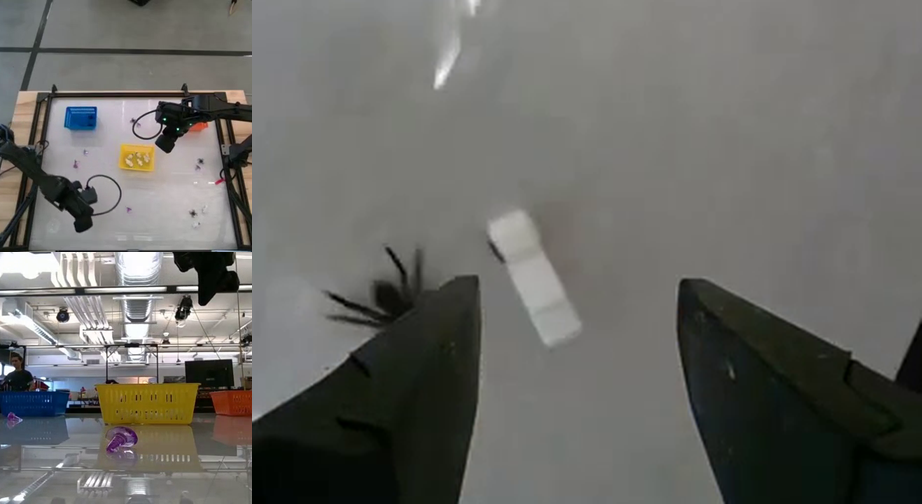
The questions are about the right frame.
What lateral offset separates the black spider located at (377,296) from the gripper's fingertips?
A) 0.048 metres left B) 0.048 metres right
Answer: A
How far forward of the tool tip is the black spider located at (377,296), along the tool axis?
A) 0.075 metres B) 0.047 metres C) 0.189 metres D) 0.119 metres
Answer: B
